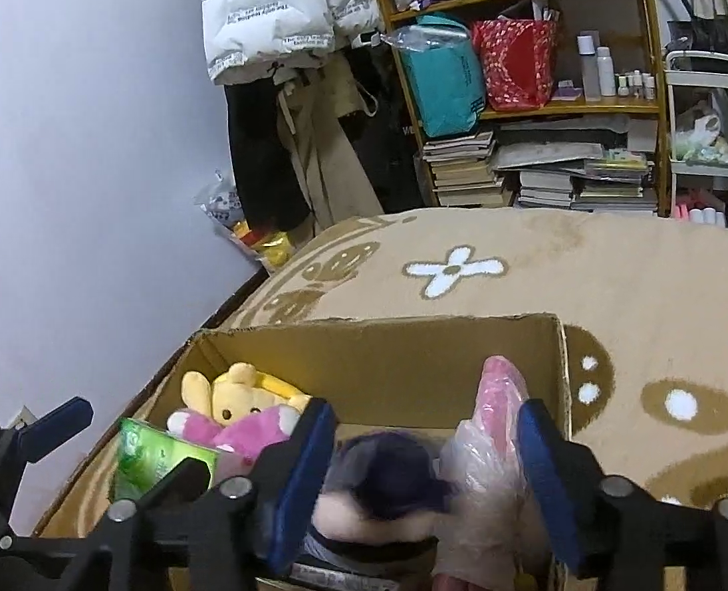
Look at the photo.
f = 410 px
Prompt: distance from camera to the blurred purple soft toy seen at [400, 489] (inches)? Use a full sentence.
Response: The blurred purple soft toy seen at [400, 489] sits 5.7 inches from the camera.

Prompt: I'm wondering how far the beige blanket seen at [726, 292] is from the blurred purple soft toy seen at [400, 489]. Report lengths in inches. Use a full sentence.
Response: As the crow flies, the blurred purple soft toy seen at [400, 489] to the beige blanket seen at [726, 292] is 14.0 inches.

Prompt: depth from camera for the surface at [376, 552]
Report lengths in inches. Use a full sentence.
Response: Measured from the camera, the surface at [376, 552] is 5.6 inches away.

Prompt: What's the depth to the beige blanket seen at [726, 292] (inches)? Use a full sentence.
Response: The beige blanket seen at [726, 292] sits 10.7 inches from the camera.

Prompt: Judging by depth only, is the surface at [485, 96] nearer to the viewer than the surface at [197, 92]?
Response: yes

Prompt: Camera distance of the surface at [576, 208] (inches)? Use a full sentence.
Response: The distance from the camera to the surface at [576, 208] comes out to 40.7 inches.

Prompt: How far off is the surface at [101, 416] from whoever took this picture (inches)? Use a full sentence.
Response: The distance between the lens and the surface at [101, 416] is 39.3 inches.

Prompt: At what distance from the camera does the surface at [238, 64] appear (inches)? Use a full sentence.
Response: Along the camera's viewing axis, the surface at [238, 64] is 29.3 inches out.

